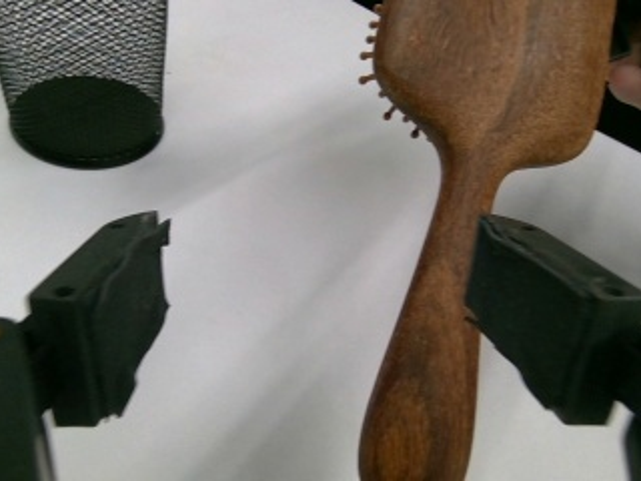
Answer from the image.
Query: How far apart are the spot at pixel (221, 47) and the spot at pixel (183, 457) in real space, point to point? No need to be exact. Use a full sentence.
Result: The distance of the spot at pixel (221, 47) from the spot at pixel (183, 457) is about 31 centimetres.
Query: How far would I have to move to get from the spot at pixel (551, 207) to the spot at pixel (183, 227) in a straight line? No need to be exact. Use a full sentence.
Result: The real-world distance between the spot at pixel (551, 207) and the spot at pixel (183, 227) is approximately 26 centimetres.
Query: Check whether the distance from the camera to the spot at pixel (57, 61) exceeds 10 centimetres.
Result: yes
Query: What's the camera depth reading for the spot at pixel (183, 227)? No need to be exact. Use a full sentence.
Result: The distance between the lens and the spot at pixel (183, 227) is 22 centimetres.
Query: How distant is the spot at pixel (57, 61) from the spot at pixel (303, 239)? No need to be exact. Use a full sentence.
Result: The spot at pixel (303, 239) and the spot at pixel (57, 61) are 14 centimetres apart.
Query: If you measured from the camera, would the spot at pixel (551, 207) or the spot at pixel (183, 457) be closer? Use a full sentence.
Result: The spot at pixel (551, 207) and the spot at pixel (183, 457) differ in depth, and the closer of them is the spot at pixel (183, 457).
Query: Distance of the spot at pixel (303, 239) from the lens? No need to be exact. Use a full sentence.
Result: The spot at pixel (303, 239) appears at a camera distance of 24 centimetres.
Query: What distance separates the spot at pixel (221, 47) from the camera? No need to be exact. Use a full sentence.
Result: Looking through the camera, the spot at pixel (221, 47) is about 35 centimetres away.
